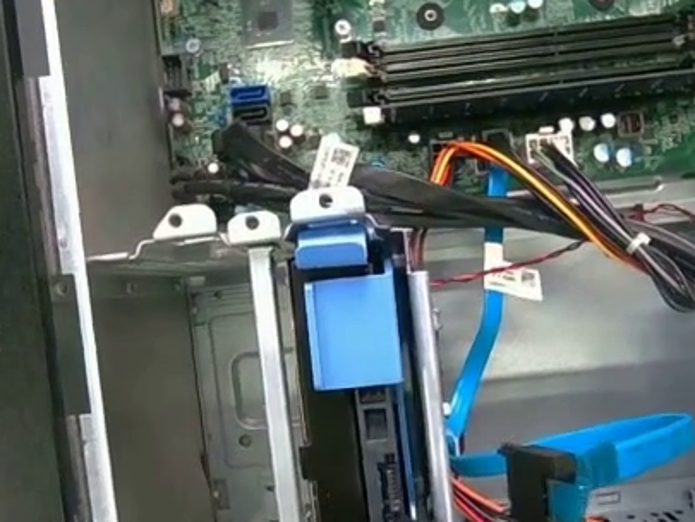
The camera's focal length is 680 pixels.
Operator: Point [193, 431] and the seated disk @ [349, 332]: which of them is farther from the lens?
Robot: point [193, 431]
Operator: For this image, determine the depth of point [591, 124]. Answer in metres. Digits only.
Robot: 0.286
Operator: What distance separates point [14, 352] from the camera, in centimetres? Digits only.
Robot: 14.8
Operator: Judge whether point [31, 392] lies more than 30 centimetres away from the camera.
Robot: No.
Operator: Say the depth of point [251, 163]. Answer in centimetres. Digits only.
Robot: 25.7
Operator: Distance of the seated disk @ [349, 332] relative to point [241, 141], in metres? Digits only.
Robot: 0.118
